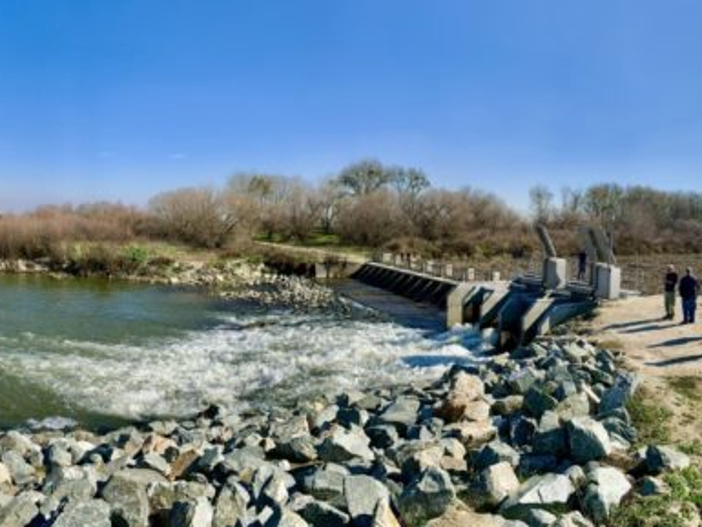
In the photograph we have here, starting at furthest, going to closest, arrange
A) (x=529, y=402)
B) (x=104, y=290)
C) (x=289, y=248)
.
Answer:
(x=289, y=248)
(x=104, y=290)
(x=529, y=402)

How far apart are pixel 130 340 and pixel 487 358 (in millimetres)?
10142

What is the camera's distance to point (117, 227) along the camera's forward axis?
55473mm

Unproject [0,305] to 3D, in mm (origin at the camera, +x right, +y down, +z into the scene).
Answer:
(-12768, 1562, 28828)

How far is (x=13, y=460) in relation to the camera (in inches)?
356

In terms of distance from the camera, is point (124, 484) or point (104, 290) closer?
point (124, 484)

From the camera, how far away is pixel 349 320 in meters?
25.6

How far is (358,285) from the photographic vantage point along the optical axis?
134ft

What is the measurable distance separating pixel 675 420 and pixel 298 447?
5.01m

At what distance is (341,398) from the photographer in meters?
12.3

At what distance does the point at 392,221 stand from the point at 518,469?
57.5 meters

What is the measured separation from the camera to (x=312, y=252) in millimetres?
53479

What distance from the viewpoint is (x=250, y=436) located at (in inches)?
396

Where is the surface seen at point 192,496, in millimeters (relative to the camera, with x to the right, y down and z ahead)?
(-1486, 2250, 7146)

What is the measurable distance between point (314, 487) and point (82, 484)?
2.26m

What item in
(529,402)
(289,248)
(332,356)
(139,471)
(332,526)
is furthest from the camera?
(289,248)

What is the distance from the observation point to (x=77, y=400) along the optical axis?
46.7ft

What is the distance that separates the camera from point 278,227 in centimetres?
7068

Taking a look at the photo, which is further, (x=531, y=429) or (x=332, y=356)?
(x=332, y=356)

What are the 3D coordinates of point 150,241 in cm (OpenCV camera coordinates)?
(-1441, -161, 5520)

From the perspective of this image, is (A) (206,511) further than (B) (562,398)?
No

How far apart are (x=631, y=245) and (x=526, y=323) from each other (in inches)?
2116

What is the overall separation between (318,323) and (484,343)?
6699 millimetres
